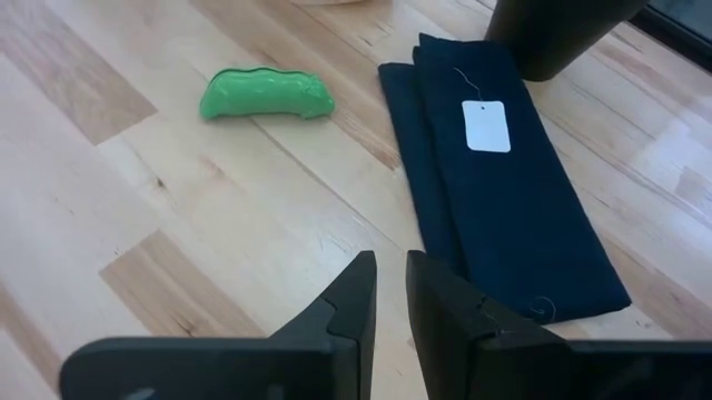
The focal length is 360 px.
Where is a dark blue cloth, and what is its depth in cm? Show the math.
Location: (505, 226)
Endpoints: (417, 48), (550, 322)
Span in the image = sqrt((550 - 417)^2 + (322 - 48)^2) = 305 px
Real span: about 23.0 cm
Depth = focal length * real span / span in the image = 360 * 23.0 / 305 = 27.1 cm
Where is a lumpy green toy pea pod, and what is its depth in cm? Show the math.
Location: (260, 90)
Endpoints: (205, 92), (328, 92)
Span in the image = 328 - 205 = 123 px
Real span: about 8.5 cm
Depth = focal length * real span / span in the image = 360 * 8.5 / 123 = 24.9 cm
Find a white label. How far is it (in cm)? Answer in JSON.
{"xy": [485, 117], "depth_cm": 29.8}
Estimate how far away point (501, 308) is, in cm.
7.0
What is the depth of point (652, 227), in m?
0.29
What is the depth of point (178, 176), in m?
0.23
